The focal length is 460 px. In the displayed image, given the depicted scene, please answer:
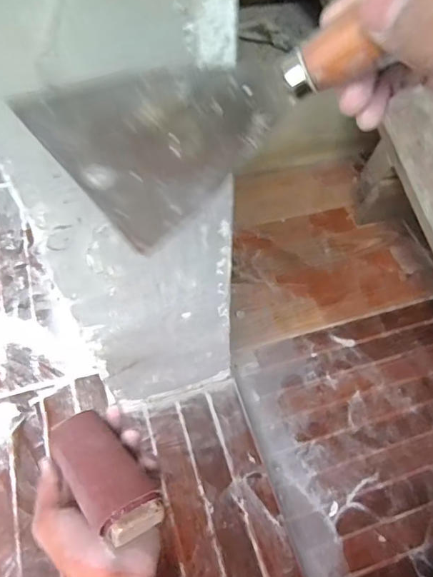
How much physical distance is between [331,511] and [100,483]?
321 mm

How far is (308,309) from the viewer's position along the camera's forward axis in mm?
712

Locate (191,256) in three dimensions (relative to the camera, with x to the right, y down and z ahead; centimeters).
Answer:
(-2.1, -2.6, 40.0)

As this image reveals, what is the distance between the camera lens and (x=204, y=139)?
21.3cm

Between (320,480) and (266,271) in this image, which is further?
(266,271)

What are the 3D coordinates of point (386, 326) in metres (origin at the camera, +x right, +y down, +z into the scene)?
(0.267, 0.061, 0.697)

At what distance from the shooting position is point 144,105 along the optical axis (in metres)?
0.207

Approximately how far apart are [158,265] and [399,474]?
0.418 m

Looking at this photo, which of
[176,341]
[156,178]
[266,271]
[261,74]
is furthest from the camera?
[266,271]

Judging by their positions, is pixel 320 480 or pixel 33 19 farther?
pixel 320 480

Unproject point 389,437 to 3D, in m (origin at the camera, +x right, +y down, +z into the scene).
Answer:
(0.232, 0.201, 0.587)

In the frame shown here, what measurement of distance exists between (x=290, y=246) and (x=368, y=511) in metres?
0.438

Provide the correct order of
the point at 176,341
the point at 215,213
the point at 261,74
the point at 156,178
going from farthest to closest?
the point at 176,341
the point at 215,213
the point at 156,178
the point at 261,74

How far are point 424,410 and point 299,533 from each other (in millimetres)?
244

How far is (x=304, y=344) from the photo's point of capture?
0.675 meters

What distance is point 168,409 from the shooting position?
1.908ft

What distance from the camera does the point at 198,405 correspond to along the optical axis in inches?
22.90

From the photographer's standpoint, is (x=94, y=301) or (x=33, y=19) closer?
(x=33, y=19)

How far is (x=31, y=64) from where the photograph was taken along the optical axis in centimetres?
25.3

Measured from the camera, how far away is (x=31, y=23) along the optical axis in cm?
23.8

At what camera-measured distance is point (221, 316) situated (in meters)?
0.485

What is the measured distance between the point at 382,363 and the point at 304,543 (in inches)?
10.81

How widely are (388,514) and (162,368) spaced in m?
0.330
